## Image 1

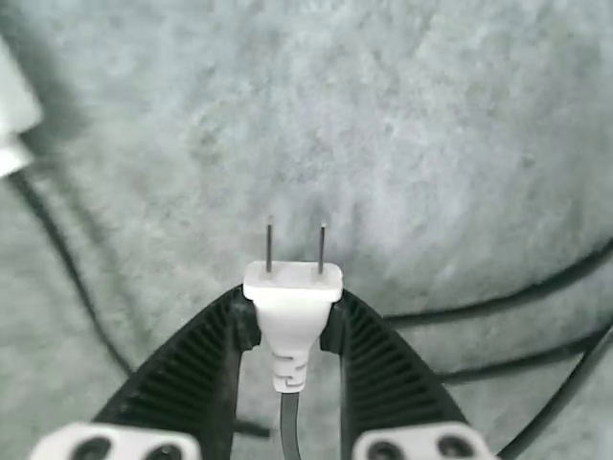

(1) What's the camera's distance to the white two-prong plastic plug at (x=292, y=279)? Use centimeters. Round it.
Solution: 12 centimetres
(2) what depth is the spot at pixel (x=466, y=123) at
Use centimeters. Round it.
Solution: 12 centimetres
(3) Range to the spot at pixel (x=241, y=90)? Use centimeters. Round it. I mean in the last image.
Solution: 11 centimetres
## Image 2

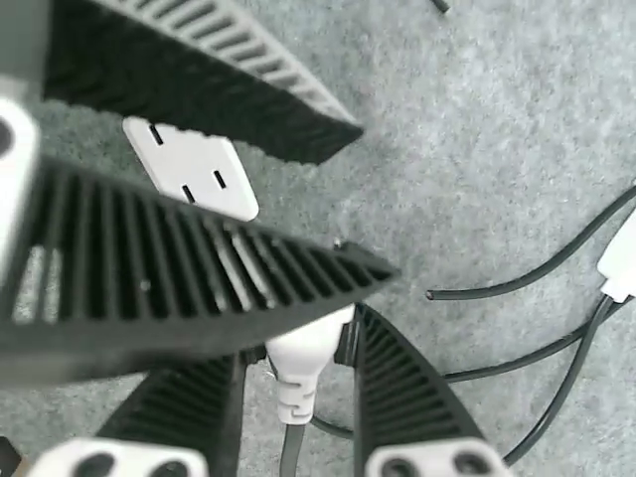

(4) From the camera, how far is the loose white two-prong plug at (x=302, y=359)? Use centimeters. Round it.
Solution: 11 centimetres
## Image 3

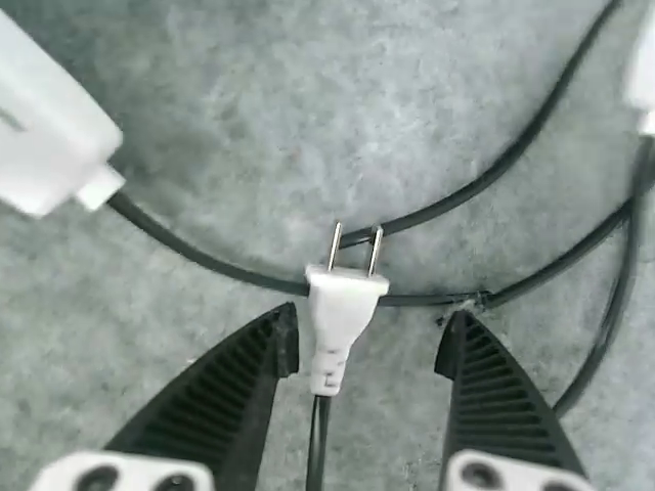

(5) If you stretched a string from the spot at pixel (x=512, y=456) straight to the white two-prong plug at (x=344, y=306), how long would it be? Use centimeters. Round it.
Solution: 6 centimetres
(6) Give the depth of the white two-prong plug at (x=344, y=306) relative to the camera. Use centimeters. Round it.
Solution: 14 centimetres
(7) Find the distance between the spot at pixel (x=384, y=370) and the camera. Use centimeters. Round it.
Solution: 17 centimetres
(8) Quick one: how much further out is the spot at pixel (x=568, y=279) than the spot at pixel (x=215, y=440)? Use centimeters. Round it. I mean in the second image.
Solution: 16 centimetres
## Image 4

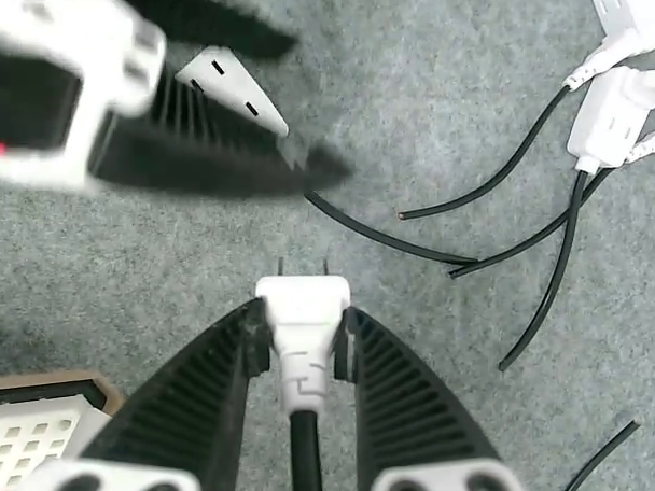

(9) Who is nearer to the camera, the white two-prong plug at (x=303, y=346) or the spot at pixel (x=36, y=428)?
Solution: the white two-prong plug at (x=303, y=346)
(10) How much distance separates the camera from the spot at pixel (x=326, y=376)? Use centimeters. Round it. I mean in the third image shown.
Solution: 14 centimetres
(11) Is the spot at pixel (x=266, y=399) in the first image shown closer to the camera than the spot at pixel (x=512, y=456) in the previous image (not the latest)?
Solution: no
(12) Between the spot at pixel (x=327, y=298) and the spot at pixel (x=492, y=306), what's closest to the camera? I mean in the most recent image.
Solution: the spot at pixel (x=327, y=298)
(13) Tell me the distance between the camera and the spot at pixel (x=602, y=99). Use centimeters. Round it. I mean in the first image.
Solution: 12 centimetres
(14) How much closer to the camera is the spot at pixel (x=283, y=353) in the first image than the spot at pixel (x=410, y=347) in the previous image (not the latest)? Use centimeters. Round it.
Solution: 5 centimetres
